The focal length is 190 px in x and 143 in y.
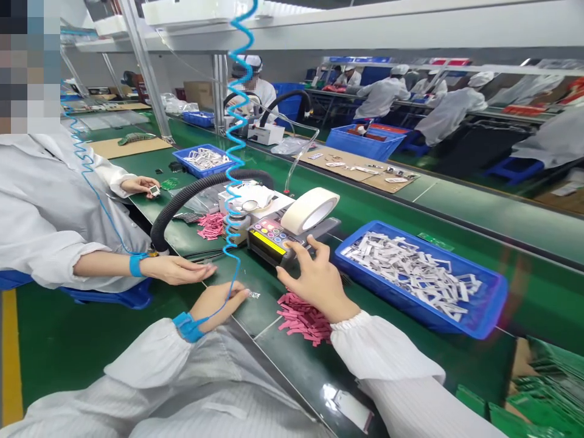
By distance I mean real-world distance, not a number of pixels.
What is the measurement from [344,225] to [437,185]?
622 mm

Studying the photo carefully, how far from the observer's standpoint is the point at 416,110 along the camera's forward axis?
4.00 meters

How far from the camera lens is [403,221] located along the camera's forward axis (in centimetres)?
69.8

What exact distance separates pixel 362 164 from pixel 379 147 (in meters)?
1.14

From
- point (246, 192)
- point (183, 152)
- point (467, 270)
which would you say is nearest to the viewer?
point (246, 192)

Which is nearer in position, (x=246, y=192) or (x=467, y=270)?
(x=246, y=192)

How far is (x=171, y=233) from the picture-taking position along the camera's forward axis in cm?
45.9

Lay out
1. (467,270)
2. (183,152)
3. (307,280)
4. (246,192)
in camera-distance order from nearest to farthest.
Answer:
(307,280), (246,192), (467,270), (183,152)

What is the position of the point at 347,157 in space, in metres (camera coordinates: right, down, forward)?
(0.269, -0.417, 1.059)

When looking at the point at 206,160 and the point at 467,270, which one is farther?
the point at 206,160

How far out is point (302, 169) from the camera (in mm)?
862

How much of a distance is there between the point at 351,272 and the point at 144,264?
426mm

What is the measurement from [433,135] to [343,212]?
3.59 meters

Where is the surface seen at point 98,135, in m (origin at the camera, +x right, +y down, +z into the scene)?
(-1.138, -0.670, 0.868)

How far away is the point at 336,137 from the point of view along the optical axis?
6.371ft

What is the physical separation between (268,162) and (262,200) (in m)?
0.80

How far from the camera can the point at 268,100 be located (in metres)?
1.52

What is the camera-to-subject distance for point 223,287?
0.31 metres

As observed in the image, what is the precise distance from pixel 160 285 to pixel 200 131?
1356mm

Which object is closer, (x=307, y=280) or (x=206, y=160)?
(x=307, y=280)

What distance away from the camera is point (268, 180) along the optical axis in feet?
1.52

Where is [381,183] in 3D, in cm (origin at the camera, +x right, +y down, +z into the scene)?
(34.3, -19.2, 87.7)

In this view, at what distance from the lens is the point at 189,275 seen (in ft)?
1.02
